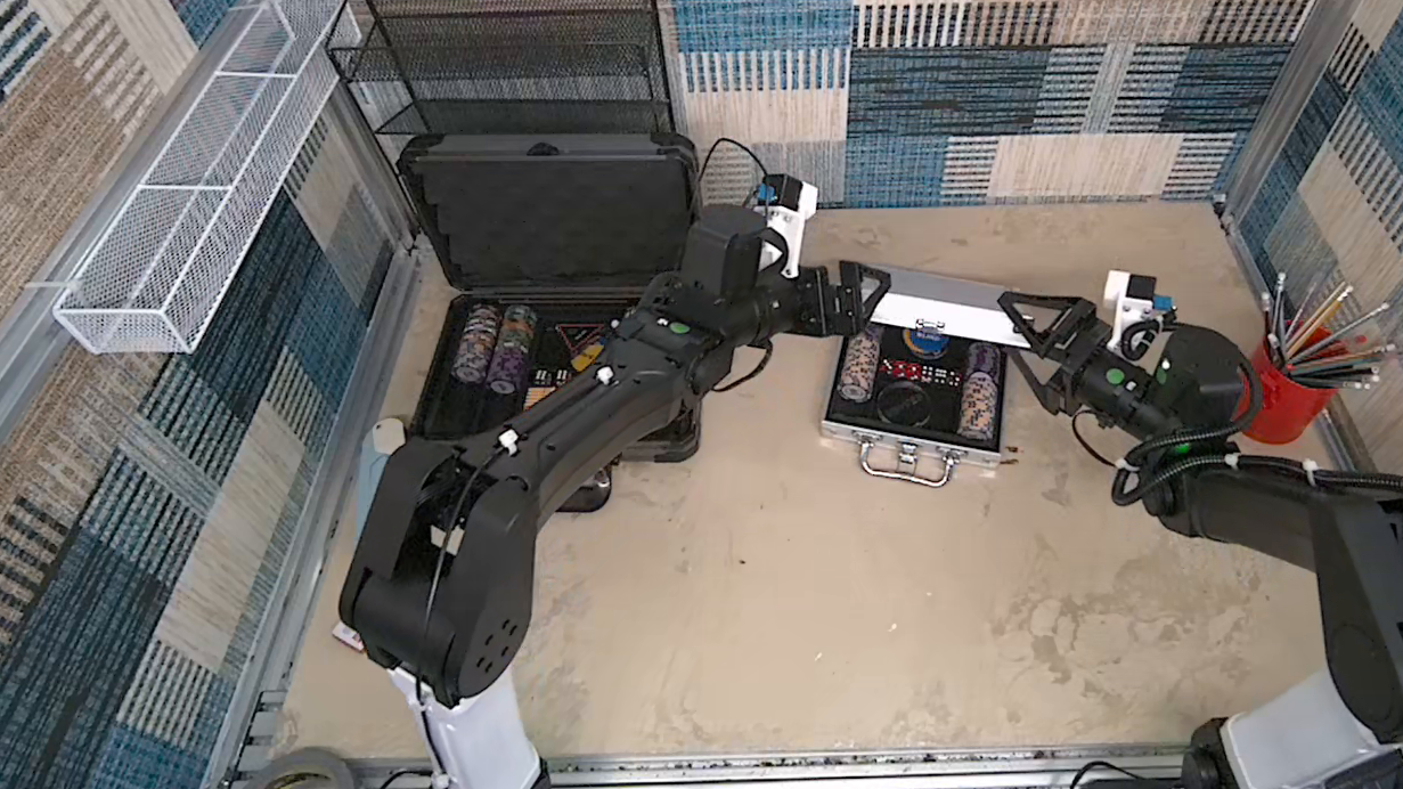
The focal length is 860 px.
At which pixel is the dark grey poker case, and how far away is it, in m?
(528, 245), 1.023 m
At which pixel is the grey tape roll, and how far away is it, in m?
(335, 767), 0.771 m
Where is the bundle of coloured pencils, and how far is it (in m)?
(1316, 347), 0.959 m
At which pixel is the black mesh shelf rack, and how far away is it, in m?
(457, 53), 1.055 m
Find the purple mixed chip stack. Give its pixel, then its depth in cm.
(507, 365), 102.1 cm
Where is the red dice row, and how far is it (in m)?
(891, 366), 1.041 m
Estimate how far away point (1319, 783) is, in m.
0.590
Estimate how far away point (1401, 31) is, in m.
0.924
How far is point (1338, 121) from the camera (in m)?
1.036
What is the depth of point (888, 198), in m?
1.265
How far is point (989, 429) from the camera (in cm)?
97.2
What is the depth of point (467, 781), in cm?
59.2
